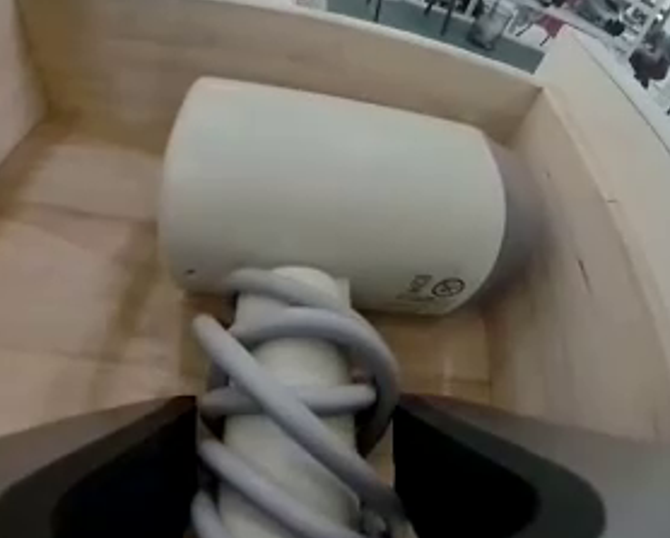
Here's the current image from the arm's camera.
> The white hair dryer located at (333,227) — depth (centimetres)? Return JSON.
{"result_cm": 10.3}
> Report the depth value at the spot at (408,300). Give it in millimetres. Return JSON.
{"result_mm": 125}
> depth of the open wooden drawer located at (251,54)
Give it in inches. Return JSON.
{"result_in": 5.4}
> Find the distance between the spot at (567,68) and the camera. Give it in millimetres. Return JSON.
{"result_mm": 133}
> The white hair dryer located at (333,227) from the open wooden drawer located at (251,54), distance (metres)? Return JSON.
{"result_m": 0.094}
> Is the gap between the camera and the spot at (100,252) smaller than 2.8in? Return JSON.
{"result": false}
